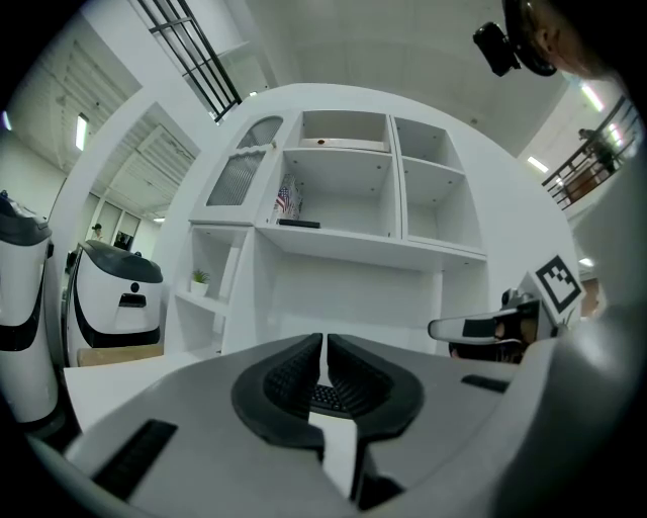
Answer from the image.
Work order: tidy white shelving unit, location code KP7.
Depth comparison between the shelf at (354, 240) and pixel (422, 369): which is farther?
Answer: the shelf at (354, 240)
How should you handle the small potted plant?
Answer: Grip the pot gently and keep it upright.
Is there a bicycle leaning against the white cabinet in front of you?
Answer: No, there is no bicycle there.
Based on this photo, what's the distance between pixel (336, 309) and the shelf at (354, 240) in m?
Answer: 0.330 m
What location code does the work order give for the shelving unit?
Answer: KP7
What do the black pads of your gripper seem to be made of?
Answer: They seem to be made of rubber or a soft plastic.
